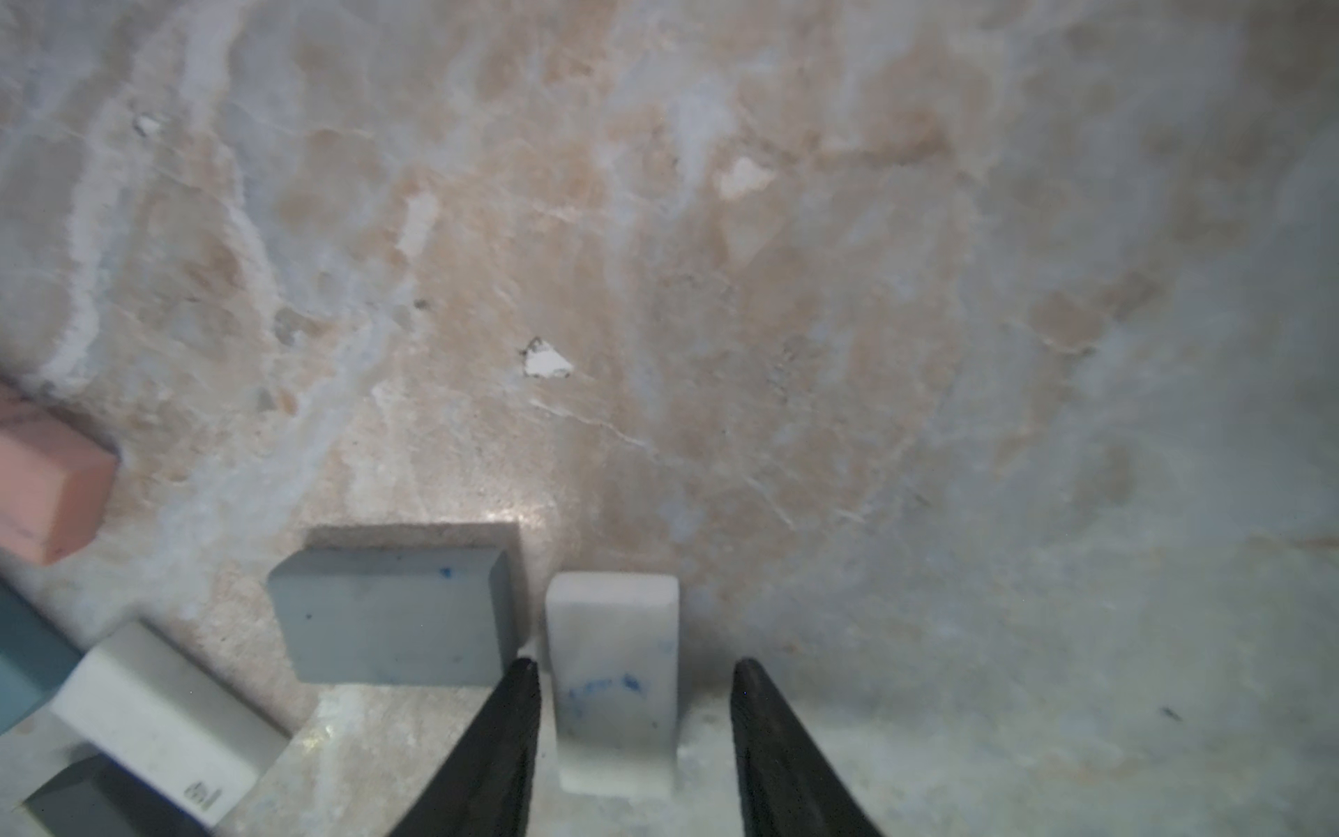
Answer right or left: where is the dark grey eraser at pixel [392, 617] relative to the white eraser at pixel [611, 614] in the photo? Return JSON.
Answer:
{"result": "left"}
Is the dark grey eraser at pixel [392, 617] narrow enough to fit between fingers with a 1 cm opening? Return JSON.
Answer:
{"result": false}
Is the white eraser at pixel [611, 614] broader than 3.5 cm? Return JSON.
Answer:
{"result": false}
